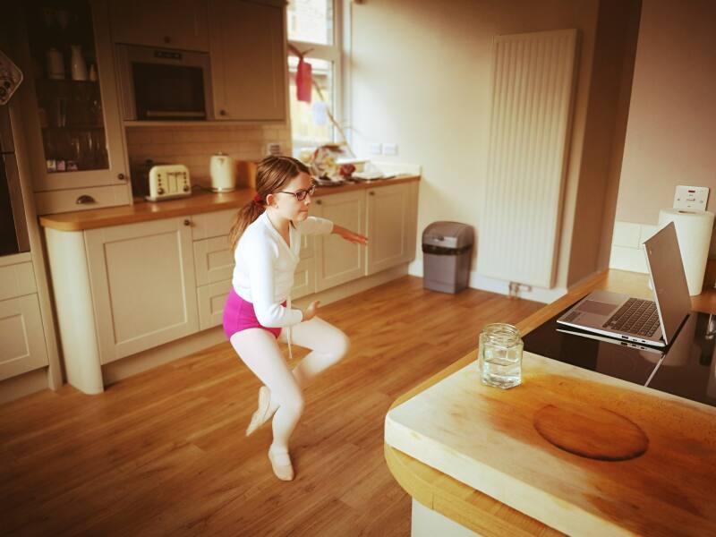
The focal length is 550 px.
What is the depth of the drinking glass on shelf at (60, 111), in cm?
275.2
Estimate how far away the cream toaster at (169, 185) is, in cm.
327.3
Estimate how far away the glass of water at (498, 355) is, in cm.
117.6
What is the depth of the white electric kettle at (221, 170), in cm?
367.0
